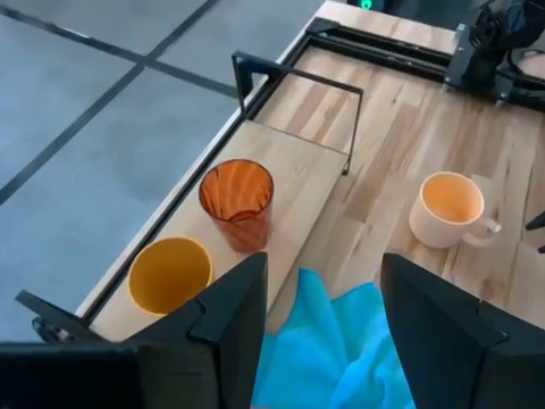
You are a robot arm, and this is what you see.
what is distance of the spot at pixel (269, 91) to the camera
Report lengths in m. 0.74 metres
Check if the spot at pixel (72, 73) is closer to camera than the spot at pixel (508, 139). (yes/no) No
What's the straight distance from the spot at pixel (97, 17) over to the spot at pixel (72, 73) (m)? 0.57 metres
